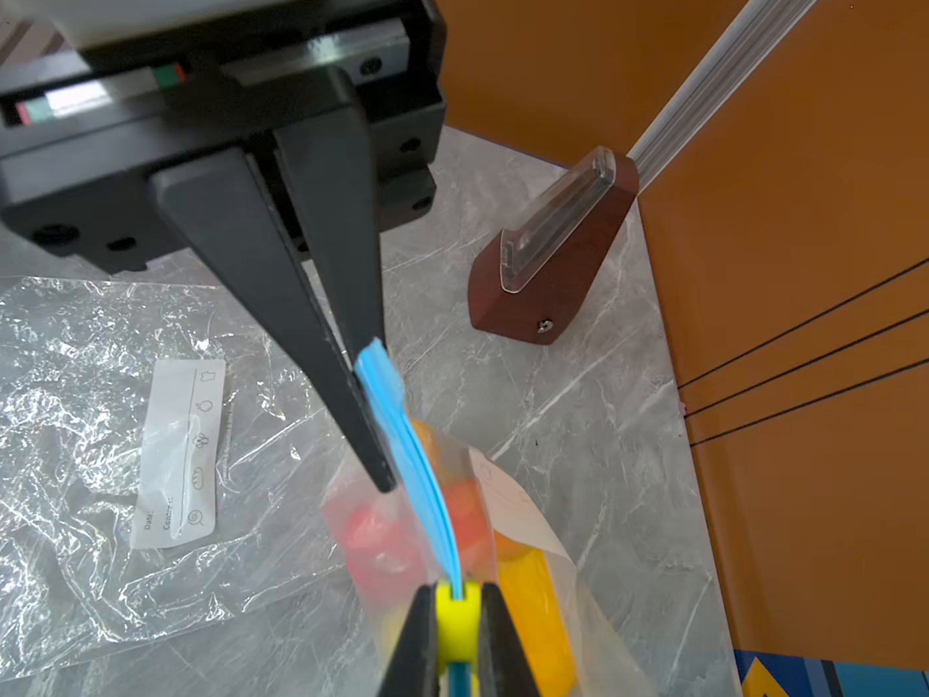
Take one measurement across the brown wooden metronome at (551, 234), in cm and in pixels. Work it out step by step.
Real size ≈ 19.7 cm
Edges: (502, 335), (593, 150)
Apparent size = √((593 − 502)² + (335 − 150)²) = 206 px
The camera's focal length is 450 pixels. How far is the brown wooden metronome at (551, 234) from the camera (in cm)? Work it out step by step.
Depth = focal length × real size ÷ apparent size = 450 × 19.7 ÷ 206 = 43.0 cm
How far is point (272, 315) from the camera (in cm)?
10.0
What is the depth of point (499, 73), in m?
0.609
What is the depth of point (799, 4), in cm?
50.0
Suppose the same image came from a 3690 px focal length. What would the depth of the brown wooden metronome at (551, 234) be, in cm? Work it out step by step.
Depth = focal length × real size ÷ apparent size = 3690 × 19.7 ÷ 206 = 352.9 cm
